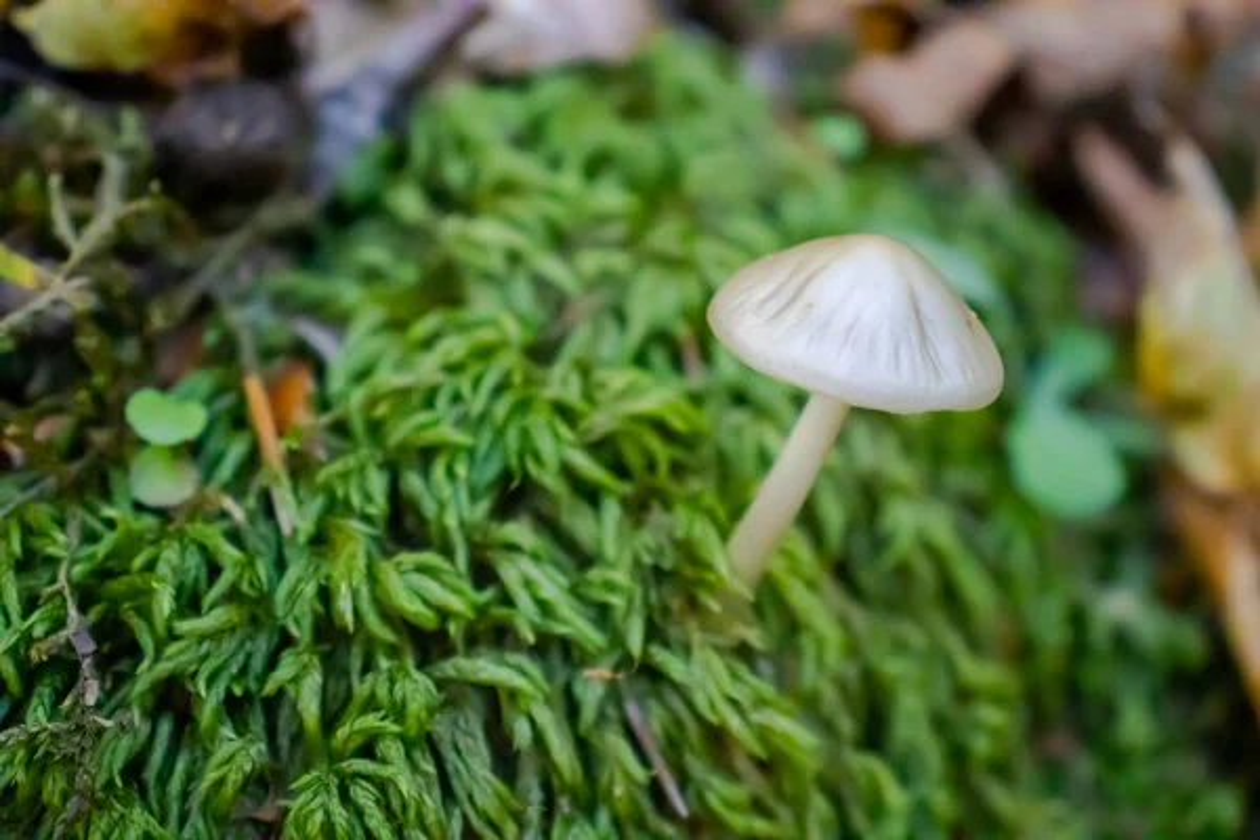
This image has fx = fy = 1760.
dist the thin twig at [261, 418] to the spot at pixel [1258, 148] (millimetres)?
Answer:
Looks like 131 mm.
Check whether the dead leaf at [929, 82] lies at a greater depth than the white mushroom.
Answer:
yes
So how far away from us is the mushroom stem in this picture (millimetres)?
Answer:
Close to 146 mm.
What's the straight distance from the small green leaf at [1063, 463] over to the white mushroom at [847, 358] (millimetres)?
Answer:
It's about 63 mm.
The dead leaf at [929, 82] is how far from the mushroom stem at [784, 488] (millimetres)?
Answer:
Estimated: 83 mm.
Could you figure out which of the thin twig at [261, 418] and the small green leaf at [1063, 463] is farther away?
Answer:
That would be the small green leaf.
